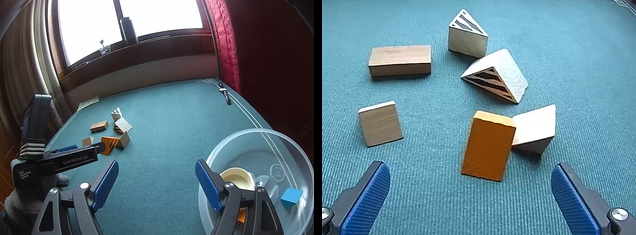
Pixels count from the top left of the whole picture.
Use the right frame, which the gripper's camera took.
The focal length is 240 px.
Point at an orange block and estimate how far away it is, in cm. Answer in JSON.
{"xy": [488, 145], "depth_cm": 15.9}
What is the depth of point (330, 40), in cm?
25.2
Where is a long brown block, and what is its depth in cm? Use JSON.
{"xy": [399, 60], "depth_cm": 21.4}
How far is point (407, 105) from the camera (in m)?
0.198
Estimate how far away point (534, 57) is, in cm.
25.7
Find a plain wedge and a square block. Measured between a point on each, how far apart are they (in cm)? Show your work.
Plain wedge: at (536, 128), depth ~ 17.1 cm
Square block: at (380, 123), depth ~ 17.0 cm
Offset across the image ~ 11.6 cm
Depth offset = 17.1 - 17.0 = 0.1 cm
Total distance = sqrt(offset across the image**2 + depth offset**2) = sqrt(11.6**2 + 0.1**2) = 11.6 cm
